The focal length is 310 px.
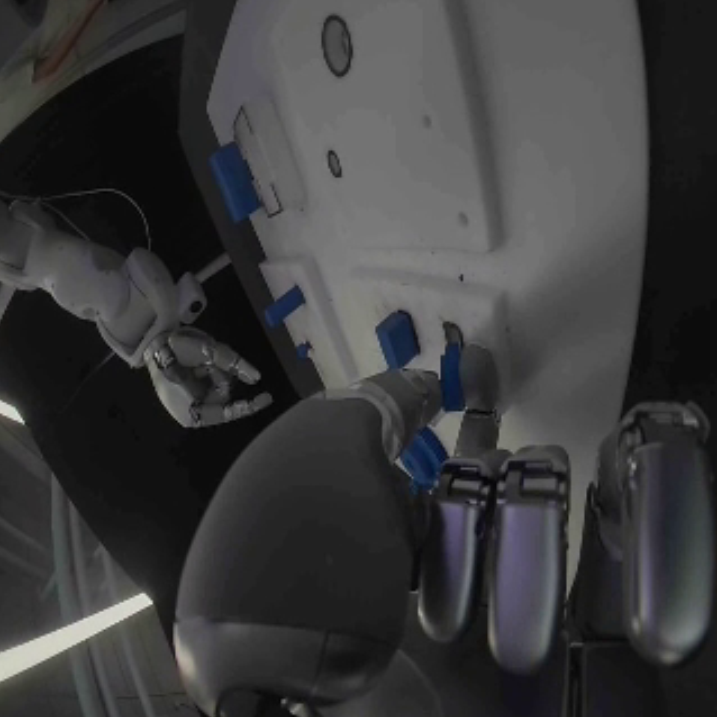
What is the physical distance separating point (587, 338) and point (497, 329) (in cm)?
3.2

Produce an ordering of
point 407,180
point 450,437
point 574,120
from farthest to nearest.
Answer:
point 450,437, point 407,180, point 574,120

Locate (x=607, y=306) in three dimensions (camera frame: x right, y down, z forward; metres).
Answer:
(0.068, -0.014, 0.066)

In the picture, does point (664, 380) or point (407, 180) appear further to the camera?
point (407, 180)

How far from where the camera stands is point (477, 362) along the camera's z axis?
0.352 feet

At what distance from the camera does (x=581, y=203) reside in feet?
0.205

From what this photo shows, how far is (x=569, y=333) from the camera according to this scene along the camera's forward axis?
0.266ft

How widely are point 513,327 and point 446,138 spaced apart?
57mm

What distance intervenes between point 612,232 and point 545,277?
0.025 meters

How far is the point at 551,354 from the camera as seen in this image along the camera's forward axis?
0.090m

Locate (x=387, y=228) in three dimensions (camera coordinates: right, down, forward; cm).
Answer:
(1.2, -4.6, 13.0)

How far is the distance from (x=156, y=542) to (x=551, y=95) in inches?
65.38

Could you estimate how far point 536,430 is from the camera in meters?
0.111

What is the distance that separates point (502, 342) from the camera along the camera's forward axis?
4.02 inches

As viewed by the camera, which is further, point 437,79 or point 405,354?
point 405,354

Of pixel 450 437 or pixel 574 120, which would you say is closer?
pixel 574 120

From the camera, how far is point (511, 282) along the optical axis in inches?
3.70

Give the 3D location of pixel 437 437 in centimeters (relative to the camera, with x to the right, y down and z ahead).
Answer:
(5.1, 4.1, 19.2)

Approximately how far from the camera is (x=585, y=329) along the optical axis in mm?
75

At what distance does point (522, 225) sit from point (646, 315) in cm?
4.2

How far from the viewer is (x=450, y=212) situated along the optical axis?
96 millimetres

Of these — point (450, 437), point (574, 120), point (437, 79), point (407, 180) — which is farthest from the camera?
point (450, 437)
